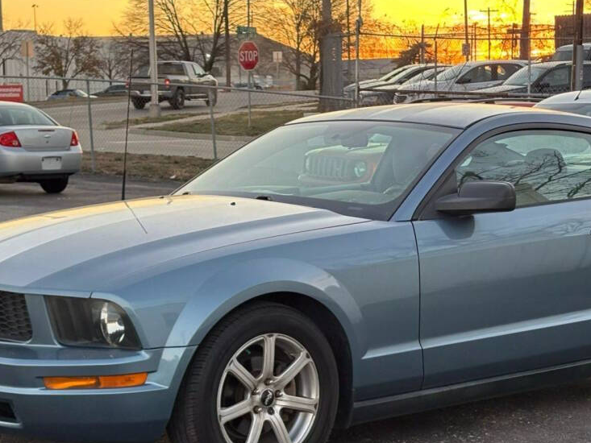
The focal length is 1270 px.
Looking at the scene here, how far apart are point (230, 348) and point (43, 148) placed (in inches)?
579

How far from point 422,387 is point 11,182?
15193 millimetres

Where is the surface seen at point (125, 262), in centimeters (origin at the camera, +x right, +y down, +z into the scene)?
(-64, 16, 484)

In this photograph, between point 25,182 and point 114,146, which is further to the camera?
point 114,146

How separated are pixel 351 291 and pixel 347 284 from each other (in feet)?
0.11

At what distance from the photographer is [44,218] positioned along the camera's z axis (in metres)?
5.75

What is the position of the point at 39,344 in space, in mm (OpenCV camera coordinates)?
(-943, 455, 4735)

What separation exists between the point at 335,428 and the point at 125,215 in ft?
4.30

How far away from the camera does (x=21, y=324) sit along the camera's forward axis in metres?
4.80

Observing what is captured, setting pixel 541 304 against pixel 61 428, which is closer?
pixel 61 428

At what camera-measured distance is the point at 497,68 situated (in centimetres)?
3265

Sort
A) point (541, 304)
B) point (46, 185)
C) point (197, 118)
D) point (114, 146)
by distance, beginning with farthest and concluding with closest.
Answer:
point (197, 118) → point (114, 146) → point (46, 185) → point (541, 304)

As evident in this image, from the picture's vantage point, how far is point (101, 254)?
4.92 meters

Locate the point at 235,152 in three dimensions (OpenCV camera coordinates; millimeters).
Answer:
(-311, -359, 6690)

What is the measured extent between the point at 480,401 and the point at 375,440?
93cm

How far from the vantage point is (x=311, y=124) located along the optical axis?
6496mm

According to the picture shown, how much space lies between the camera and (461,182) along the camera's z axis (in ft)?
18.7

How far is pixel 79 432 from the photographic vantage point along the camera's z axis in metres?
4.75

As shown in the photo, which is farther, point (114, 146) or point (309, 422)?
point (114, 146)

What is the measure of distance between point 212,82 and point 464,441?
47.6 m

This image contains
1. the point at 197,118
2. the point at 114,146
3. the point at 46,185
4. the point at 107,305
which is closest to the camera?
the point at 107,305

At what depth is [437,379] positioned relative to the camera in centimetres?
548

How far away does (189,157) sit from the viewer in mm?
25805
